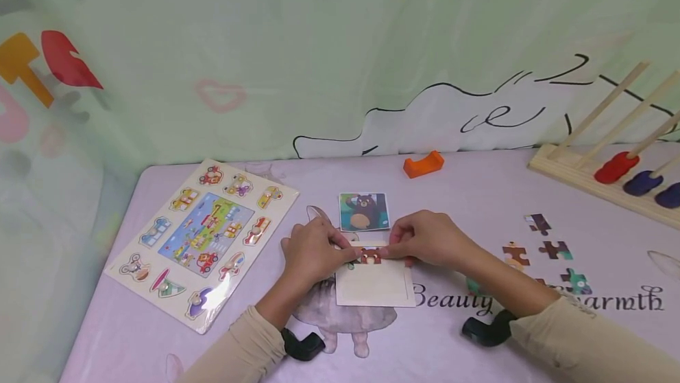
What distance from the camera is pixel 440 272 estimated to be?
0.517 metres

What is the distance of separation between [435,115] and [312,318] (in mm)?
408

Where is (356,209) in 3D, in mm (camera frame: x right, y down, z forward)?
(27, 34, 578)

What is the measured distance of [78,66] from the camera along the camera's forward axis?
0.424 m

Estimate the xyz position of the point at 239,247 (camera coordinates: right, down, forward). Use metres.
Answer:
(-0.168, 0.104, 0.532)

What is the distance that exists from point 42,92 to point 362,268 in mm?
536

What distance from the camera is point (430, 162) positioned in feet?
1.990

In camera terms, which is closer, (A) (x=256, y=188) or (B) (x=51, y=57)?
(B) (x=51, y=57)

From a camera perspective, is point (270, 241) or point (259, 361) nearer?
point (259, 361)

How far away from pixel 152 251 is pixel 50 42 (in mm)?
373

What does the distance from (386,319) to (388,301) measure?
26 mm

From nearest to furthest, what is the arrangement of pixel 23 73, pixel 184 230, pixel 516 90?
pixel 23 73
pixel 516 90
pixel 184 230

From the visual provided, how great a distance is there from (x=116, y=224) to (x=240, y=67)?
39.8 cm

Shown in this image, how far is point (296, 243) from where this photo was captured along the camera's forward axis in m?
0.474

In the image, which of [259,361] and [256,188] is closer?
[259,361]

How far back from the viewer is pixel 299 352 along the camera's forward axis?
42.4cm

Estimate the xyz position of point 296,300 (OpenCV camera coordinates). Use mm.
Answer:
(-56, 155, 420)

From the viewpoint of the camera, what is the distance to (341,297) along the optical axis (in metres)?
0.488

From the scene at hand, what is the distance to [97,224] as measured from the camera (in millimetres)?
504

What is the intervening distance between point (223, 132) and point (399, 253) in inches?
14.94

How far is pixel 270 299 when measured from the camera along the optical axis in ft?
1.320

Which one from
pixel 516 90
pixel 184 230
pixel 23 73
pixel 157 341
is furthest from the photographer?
pixel 184 230

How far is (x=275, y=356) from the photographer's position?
403 millimetres
